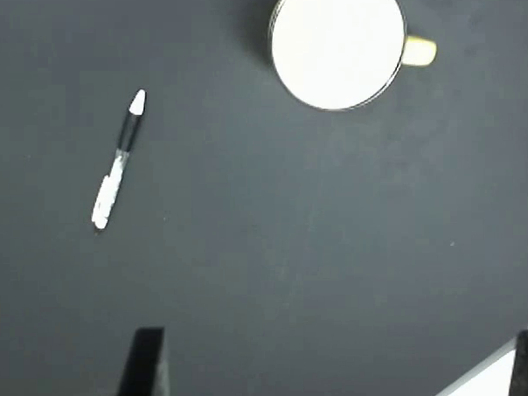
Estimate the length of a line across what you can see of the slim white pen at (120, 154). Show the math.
Physical size: about 13.4 cm
Edge pixels: (96, 228), (142, 89)
Size in the image = sqrt((142 - 96)^2 + (228 - 89)^2) = 146 px
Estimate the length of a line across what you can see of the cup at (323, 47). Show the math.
Physical size: about 9.1 cm
Edge pixels: (278, 75), (397, 2)
Size in the image = sqrt((397 - 278)^2 + (75 - 2)^2) = 140 px
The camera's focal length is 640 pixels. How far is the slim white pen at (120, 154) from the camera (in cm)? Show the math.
Distance from the camera = focal length * physical size / size in the image = 640 * 13.4 / 146 = 58.7 cm
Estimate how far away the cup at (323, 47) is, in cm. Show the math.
Distance from the camera = focal length * physical size / size in the image = 640 * 9.1 / 140 = 41.6 cm
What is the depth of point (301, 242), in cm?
60.4
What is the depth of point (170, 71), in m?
0.536
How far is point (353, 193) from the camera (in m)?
0.583
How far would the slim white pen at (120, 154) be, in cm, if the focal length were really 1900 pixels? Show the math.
Distance from the camera = focal length * physical size / size in the image = 1900 * 13.4 / 146 = 174.4 cm
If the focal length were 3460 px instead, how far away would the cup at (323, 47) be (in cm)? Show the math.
Distance from the camera = focal length * physical size / size in the image = 3460 * 9.1 / 140 = 224.9 cm
